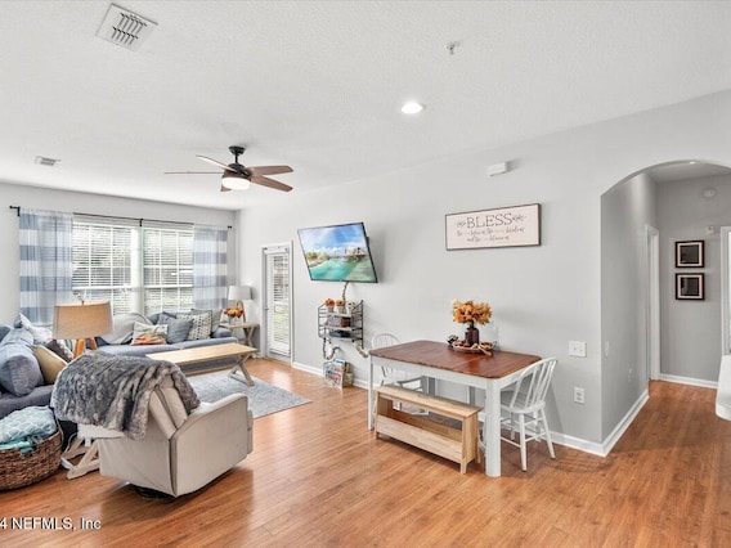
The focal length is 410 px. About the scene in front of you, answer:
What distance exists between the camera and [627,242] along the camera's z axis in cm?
382

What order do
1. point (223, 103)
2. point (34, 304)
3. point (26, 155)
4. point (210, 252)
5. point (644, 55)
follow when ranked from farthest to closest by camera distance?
point (210, 252) → point (34, 304) → point (26, 155) → point (223, 103) → point (644, 55)

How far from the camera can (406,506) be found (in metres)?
2.56

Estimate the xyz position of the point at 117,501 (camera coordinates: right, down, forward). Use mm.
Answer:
(-1608, 1474, 2660)

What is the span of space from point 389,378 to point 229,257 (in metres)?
4.47

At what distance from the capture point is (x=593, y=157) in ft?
10.4

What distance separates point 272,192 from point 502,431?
4.23 m

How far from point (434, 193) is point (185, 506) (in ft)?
11.3

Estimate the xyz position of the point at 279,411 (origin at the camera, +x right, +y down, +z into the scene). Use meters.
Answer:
(-0.91, 1.46, 4.33)

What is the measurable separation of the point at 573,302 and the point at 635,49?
73.0 inches

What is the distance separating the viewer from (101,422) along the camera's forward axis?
243 centimetres

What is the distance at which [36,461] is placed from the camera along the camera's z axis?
2834 millimetres

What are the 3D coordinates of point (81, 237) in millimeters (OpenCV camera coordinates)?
(-4048, -524, 5853)

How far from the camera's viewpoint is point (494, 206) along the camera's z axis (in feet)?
12.4

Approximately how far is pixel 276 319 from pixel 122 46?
16.9ft

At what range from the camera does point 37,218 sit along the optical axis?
5411mm

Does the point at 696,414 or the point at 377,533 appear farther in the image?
the point at 696,414

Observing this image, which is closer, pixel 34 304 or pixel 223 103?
pixel 223 103

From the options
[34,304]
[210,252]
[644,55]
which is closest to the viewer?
[644,55]

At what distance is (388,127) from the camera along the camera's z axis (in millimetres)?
3306

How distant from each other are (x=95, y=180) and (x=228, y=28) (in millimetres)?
4065

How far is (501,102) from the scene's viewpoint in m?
2.80

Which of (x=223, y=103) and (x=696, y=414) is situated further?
(x=696, y=414)
